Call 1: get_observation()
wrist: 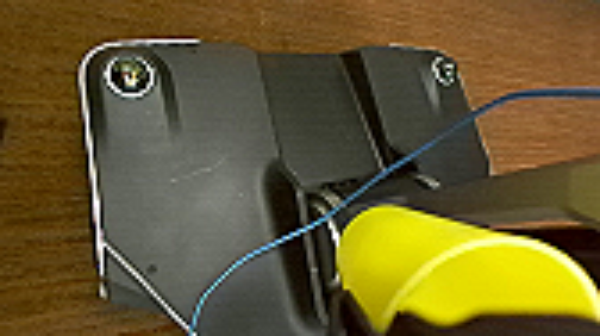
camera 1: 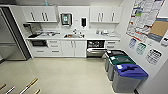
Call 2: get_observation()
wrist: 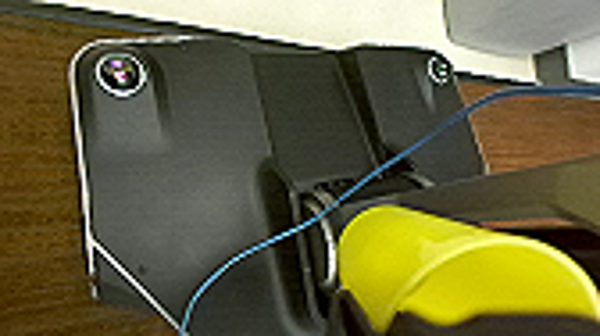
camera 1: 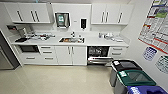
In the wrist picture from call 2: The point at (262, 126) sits 45.0 cm from the camera.
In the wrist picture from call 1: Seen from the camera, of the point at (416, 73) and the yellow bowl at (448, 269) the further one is the point at (416, 73).
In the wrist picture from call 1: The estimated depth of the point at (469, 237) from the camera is 13.0 cm.
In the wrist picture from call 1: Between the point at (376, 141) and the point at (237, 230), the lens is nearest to the point at (237, 230).
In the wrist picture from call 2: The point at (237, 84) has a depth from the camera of 45.4 cm.
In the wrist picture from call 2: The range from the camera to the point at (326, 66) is 58.0 cm.
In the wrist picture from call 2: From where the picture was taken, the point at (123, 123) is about 38.8 cm away.
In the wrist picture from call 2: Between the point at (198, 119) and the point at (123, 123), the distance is 8.7 cm.
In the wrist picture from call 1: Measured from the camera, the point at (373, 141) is 55.3 cm away.
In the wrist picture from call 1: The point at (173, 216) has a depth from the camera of 38.3 cm.
